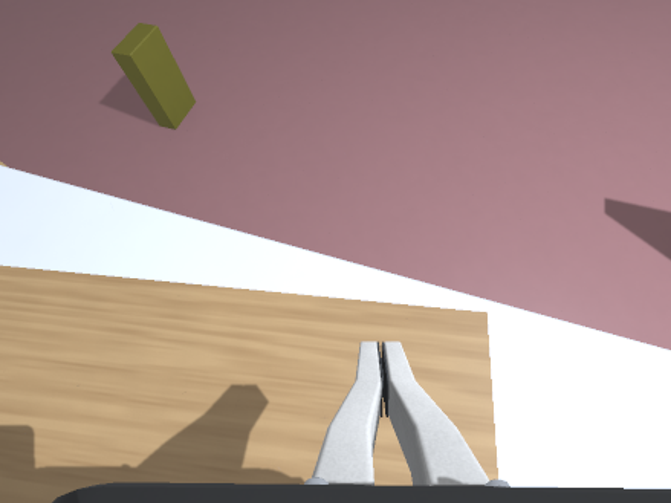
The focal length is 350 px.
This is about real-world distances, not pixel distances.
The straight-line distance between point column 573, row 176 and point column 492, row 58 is 74.3 centimeters.
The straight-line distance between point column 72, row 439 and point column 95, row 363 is 4.3 centimeters.
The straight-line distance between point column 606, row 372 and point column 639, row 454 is 4.2 centimeters.
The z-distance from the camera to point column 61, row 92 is 176.4 centimeters.
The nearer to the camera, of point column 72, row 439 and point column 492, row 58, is point column 72, row 439.
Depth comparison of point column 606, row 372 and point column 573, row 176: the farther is point column 573, row 176.
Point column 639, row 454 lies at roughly 18.2 centimeters from the camera.
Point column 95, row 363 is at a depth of 22.4 centimeters.
